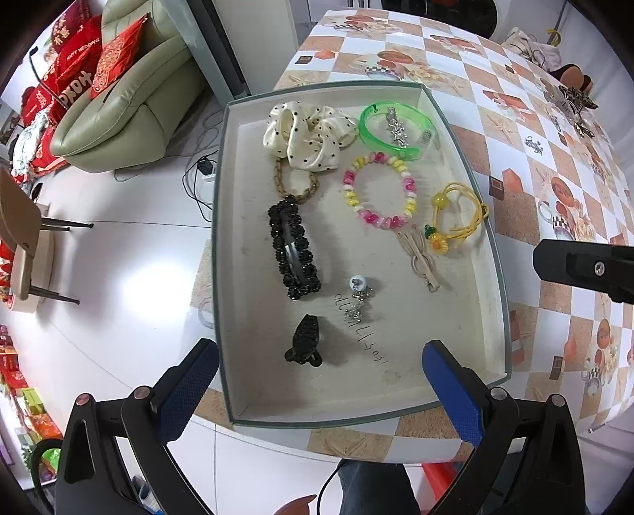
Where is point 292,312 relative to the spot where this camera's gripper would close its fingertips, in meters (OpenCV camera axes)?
(-0.020, -0.003, 0.053)

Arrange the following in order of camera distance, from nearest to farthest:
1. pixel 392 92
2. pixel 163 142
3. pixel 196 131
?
pixel 392 92
pixel 163 142
pixel 196 131

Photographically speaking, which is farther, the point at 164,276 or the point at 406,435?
the point at 164,276

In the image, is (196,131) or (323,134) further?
(196,131)

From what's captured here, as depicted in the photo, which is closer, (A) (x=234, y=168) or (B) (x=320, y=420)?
(B) (x=320, y=420)

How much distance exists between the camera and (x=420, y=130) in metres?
0.209

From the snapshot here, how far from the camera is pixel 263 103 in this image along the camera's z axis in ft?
0.683

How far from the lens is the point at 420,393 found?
0.159 m

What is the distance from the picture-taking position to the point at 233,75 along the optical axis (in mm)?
749

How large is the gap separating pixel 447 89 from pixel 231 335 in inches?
14.95

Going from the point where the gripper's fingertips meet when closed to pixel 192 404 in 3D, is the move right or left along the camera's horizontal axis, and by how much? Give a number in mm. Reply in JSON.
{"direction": "left", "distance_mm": 51}

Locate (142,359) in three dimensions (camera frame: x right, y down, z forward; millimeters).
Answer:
(-742, 372, 776)

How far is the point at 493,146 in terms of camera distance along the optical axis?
8.07 inches

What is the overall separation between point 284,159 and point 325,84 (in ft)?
0.313

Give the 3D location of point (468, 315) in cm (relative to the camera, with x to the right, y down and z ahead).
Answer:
(12.3, 3.7, 17.4)

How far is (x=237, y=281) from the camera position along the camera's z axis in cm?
19.2

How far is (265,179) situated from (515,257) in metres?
0.251

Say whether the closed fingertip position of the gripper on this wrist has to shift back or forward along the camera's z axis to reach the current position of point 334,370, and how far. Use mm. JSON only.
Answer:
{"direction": "forward", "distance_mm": 43}

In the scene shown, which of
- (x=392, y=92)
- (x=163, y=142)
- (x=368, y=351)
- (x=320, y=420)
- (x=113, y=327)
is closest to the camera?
(x=320, y=420)

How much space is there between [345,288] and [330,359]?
2.14 inches

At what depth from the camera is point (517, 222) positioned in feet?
0.613

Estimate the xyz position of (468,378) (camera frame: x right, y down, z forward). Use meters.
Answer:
(0.057, 0.041, 0.074)

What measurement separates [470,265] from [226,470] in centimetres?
102.2

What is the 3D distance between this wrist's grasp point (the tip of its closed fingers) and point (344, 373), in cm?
6.2

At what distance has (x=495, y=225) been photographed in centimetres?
18.9

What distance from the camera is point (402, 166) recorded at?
0.630 feet

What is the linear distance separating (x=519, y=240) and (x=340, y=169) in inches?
7.59
